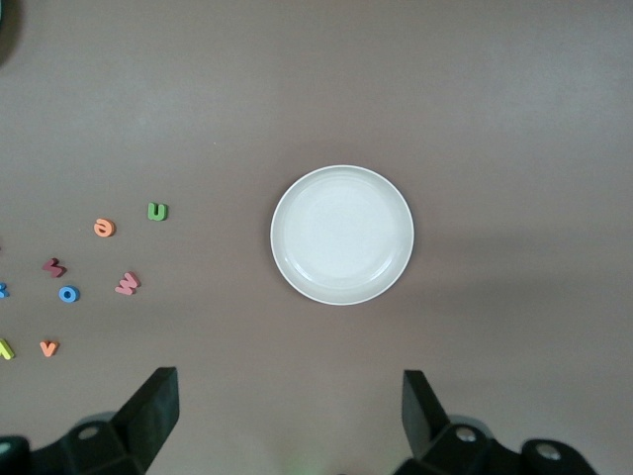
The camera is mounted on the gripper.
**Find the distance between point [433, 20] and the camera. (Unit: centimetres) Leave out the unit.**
49

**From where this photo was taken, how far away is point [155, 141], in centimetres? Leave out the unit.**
53

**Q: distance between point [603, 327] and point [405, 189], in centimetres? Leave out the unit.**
38

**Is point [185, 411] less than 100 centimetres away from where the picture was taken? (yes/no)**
yes

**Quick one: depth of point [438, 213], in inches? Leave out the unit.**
21

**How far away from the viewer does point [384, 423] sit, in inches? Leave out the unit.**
24

